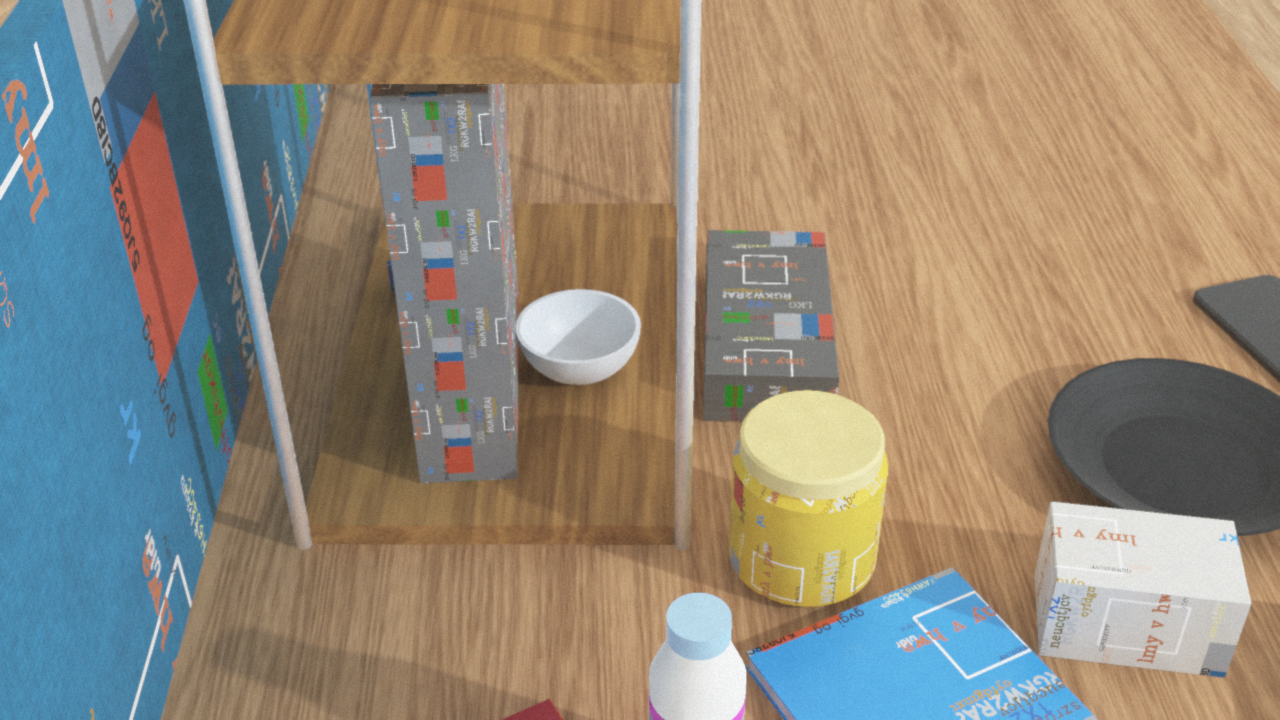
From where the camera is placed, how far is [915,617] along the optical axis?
837mm

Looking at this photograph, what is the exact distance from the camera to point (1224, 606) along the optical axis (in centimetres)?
78.4

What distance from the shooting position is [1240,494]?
3.044 feet

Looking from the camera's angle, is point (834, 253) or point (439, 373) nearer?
point (439, 373)

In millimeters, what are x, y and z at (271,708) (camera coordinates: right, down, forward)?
(-200, 189, 804)

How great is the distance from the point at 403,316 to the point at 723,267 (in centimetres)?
29.8

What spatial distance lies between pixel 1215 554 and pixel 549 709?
1.217 feet

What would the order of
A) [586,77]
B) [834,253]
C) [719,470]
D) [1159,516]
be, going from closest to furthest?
[586,77], [1159,516], [719,470], [834,253]

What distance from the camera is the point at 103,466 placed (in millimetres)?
719

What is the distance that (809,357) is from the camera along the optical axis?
0.98 metres

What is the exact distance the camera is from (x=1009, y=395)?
101.4 centimetres

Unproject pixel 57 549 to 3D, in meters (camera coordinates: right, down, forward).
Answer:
(-0.258, 0.084, 0.655)

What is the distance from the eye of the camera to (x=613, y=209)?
3.860ft

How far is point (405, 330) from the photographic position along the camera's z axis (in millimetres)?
850

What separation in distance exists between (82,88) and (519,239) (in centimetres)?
47.1

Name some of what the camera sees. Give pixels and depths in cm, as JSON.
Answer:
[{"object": "box", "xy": [453, 272], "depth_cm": 82.8}]

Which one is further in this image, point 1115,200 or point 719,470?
point 1115,200

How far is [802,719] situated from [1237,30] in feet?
10.16
